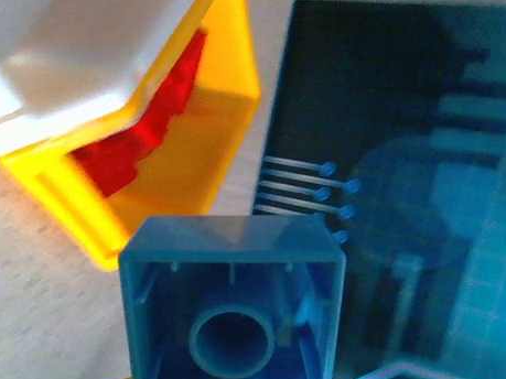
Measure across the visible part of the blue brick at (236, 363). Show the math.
Real span ≈ 3.1 cm
Opposite edges: (131, 363), (333, 363)
Apparent span = 333 − 131 = 202 px
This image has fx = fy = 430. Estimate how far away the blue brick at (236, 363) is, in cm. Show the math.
Depth = focal length × real span / apparent span = 430 × 3.1 / 202 = 6.6 cm
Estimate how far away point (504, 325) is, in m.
0.54
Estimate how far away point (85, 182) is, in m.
0.23
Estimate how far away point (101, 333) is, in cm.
35.8
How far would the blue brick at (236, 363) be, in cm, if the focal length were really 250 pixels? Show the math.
Depth = focal length × real span / apparent span = 250 × 3.1 / 202 = 3.8 cm
